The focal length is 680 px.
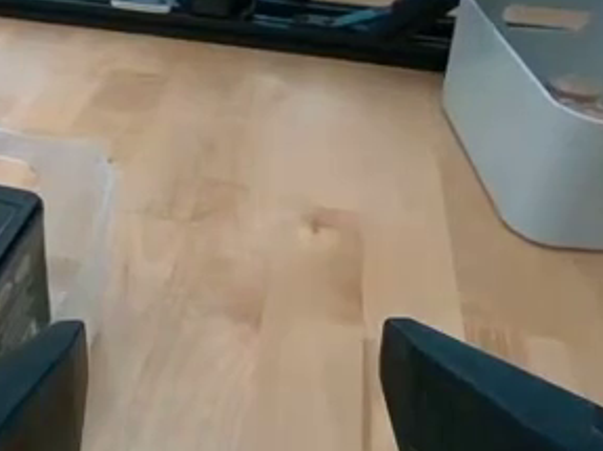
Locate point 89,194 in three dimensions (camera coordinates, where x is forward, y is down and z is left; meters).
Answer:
(0.374, -0.018, 0.121)

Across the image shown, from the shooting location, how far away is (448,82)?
1.673 ft

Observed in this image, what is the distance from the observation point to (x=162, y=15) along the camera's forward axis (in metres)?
0.545

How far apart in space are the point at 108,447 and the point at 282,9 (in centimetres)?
43.1

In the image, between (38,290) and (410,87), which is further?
(410,87)

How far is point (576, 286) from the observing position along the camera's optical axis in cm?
38.0

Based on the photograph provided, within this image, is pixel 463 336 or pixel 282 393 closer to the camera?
pixel 282 393

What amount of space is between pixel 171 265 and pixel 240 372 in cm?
7.4

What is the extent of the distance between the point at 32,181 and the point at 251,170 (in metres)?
0.131

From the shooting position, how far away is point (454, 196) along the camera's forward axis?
43.1 centimetres

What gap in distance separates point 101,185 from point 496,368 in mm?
327

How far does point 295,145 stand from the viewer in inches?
17.69

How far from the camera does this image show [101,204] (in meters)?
0.368

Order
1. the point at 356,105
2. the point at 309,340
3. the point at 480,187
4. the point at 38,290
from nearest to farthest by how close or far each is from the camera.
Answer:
the point at 38,290, the point at 309,340, the point at 480,187, the point at 356,105

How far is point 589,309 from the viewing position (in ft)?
1.202

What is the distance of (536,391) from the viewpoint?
0.082m

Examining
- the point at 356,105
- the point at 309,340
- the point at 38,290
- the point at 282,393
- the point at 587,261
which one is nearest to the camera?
the point at 38,290

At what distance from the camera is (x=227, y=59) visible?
54.0 cm

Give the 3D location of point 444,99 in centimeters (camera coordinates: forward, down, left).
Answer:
(51.7, -9.0, -9.8)

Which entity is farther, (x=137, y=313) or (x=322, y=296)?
(x=322, y=296)

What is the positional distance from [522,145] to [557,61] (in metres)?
0.164

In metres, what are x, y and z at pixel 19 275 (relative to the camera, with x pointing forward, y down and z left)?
(0.220, 0.017, 0.096)

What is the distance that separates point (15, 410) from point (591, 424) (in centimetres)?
6.0
